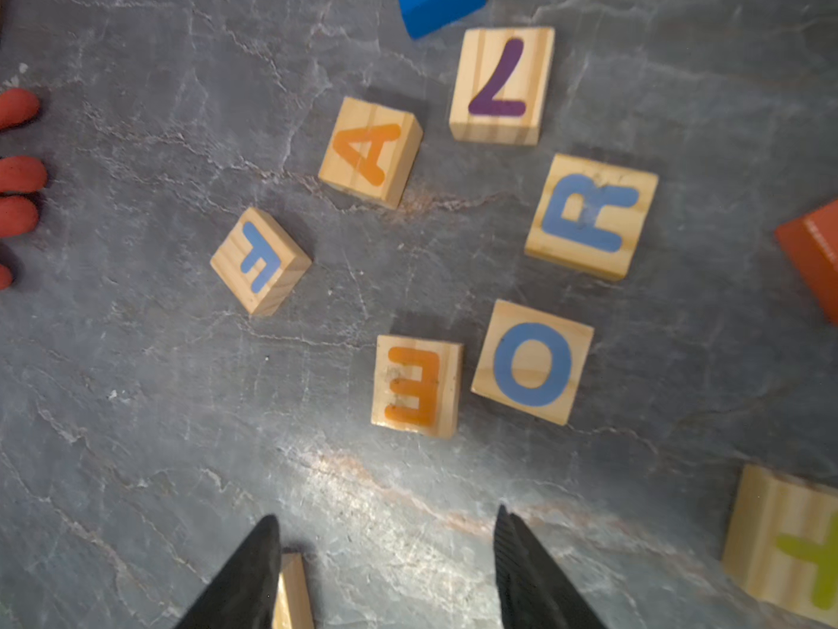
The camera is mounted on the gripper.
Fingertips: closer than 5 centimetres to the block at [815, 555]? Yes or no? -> no
